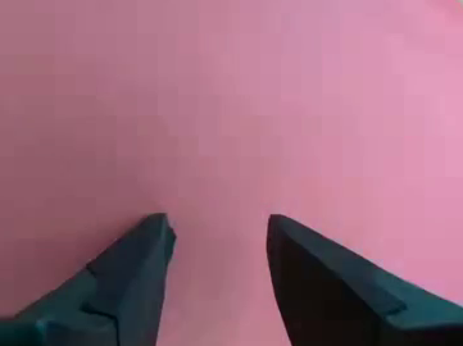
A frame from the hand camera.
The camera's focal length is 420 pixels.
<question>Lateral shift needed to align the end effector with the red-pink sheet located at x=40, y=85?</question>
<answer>left: 41 mm</answer>
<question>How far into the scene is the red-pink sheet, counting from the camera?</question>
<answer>approx. 91 mm</answer>
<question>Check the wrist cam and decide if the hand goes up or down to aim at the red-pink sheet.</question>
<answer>up</answer>
